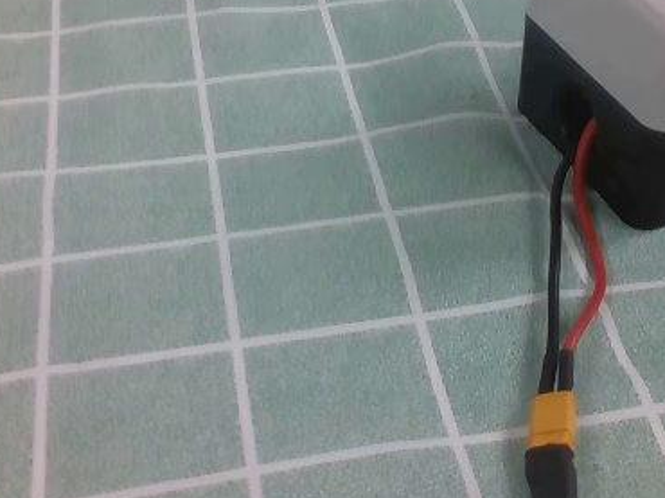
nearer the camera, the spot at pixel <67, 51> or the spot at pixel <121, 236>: spot at pixel <121, 236>
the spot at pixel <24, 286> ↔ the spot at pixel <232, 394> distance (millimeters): 70
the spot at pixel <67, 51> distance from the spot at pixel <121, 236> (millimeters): 98
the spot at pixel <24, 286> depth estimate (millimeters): 297
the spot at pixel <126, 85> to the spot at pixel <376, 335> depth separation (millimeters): 82
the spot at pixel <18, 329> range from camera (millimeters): 286
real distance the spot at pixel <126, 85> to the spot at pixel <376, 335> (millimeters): 137
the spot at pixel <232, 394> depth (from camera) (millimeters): 268
